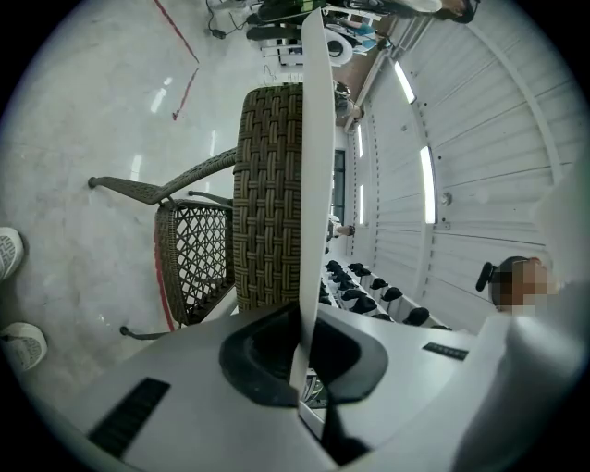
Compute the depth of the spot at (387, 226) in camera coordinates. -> 326.8 centimetres.
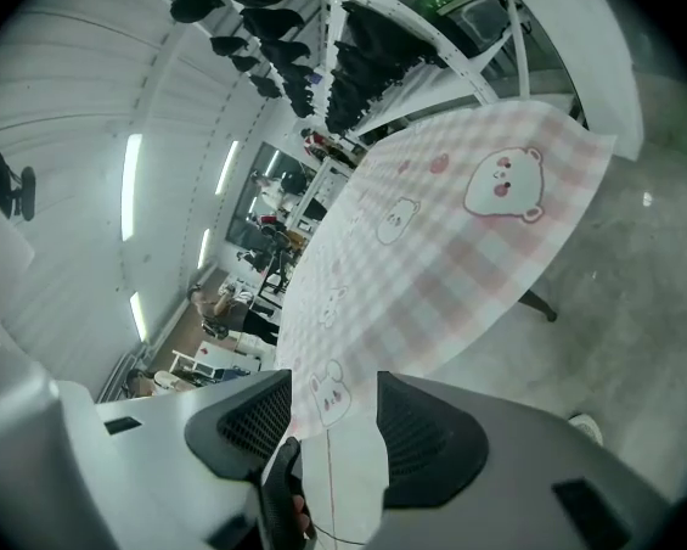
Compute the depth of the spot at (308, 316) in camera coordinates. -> 40.8 centimetres.
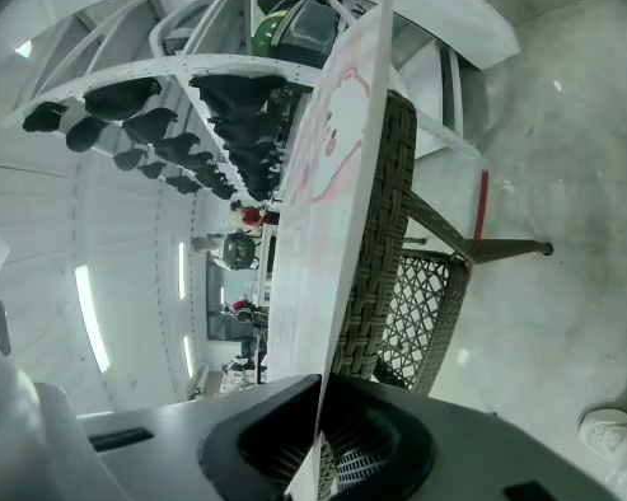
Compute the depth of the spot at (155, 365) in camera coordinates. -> 280.8 centimetres.
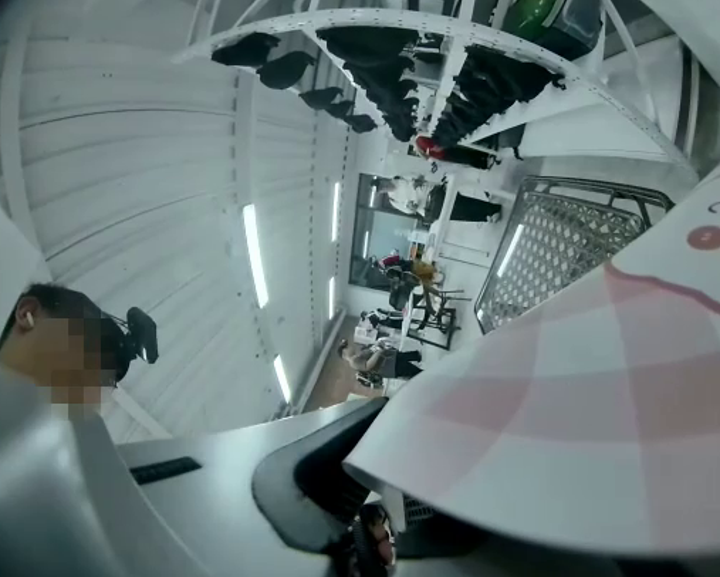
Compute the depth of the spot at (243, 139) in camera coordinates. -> 203.1 centimetres.
